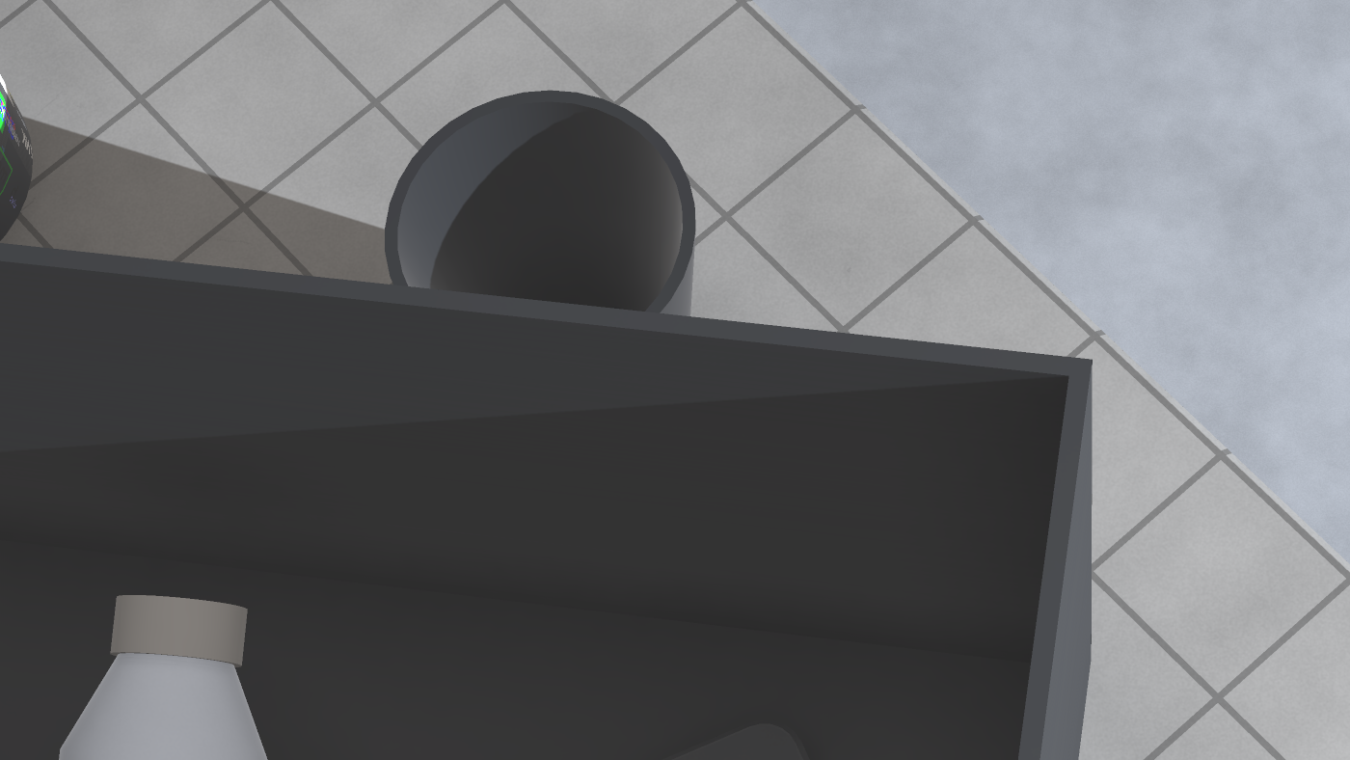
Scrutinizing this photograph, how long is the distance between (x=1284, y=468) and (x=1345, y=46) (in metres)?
0.240

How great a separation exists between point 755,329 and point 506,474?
0.347ft

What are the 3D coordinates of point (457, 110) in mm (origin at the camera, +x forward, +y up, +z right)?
(989, 70, -56)

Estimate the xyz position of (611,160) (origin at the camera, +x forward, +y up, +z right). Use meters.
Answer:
(0.899, 0.051, -0.015)

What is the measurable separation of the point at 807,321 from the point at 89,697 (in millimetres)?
199

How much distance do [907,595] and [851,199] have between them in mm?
129

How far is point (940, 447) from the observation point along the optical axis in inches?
31.45

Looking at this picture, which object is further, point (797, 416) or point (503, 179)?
point (503, 179)

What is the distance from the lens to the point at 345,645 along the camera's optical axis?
3.042ft

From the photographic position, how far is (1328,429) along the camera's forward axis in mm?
1898

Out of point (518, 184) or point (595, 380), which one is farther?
point (518, 184)

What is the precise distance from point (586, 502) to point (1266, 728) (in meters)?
0.172

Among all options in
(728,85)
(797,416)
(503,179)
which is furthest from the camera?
(728,85)

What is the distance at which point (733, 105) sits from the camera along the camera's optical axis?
98.2 cm

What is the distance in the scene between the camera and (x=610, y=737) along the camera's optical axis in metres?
0.911

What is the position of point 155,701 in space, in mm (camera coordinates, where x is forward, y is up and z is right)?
(856, -72, -116)

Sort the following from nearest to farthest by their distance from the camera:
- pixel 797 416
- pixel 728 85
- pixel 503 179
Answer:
pixel 797 416, pixel 503 179, pixel 728 85

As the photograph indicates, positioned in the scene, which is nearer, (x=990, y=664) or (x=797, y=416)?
(x=797, y=416)

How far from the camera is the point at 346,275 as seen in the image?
0.972m

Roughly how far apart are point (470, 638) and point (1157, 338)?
1.048m

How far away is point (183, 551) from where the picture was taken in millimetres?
933

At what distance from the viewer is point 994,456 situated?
2.619 ft

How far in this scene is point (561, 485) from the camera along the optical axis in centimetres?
85.3
